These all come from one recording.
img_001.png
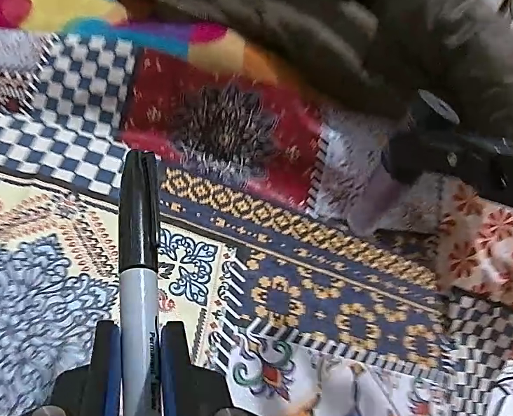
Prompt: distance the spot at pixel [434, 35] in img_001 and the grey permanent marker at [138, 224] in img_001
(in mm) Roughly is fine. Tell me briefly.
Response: About 336 mm apart.

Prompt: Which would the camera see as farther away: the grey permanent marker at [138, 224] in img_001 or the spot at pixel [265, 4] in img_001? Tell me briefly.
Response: the spot at pixel [265, 4] in img_001

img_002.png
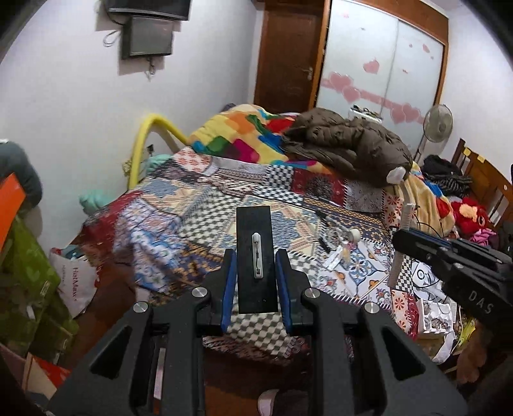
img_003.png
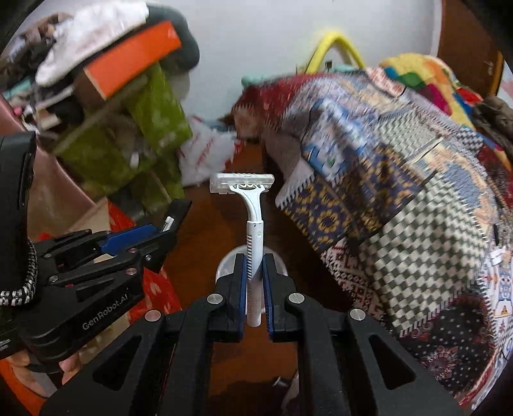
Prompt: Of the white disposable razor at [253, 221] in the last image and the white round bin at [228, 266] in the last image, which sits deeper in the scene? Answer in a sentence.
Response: The more distant is the white round bin.

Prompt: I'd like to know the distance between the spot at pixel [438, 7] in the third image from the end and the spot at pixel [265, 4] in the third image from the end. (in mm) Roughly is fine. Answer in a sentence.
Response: I get 172 mm.

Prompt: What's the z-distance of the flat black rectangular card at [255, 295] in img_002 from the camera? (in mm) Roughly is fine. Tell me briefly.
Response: Looks like 108 mm.

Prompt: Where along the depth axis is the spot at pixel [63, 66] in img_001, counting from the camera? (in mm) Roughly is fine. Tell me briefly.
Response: Depth: 384 mm.

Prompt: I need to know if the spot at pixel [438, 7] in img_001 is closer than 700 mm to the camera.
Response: yes

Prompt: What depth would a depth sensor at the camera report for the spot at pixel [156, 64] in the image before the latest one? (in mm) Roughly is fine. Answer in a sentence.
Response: The camera is 962 mm from the spot at pixel [156, 64] in the image before the latest one.

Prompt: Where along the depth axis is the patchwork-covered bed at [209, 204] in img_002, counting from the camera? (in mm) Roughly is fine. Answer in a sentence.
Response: The patchwork-covered bed at [209, 204] in img_002 sits about 555 mm away.

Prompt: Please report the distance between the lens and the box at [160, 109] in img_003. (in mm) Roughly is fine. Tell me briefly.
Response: Estimated at 465 mm.

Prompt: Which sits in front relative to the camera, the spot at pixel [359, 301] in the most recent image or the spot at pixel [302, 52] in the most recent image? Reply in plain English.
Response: Looks like the spot at pixel [359, 301] in the most recent image.

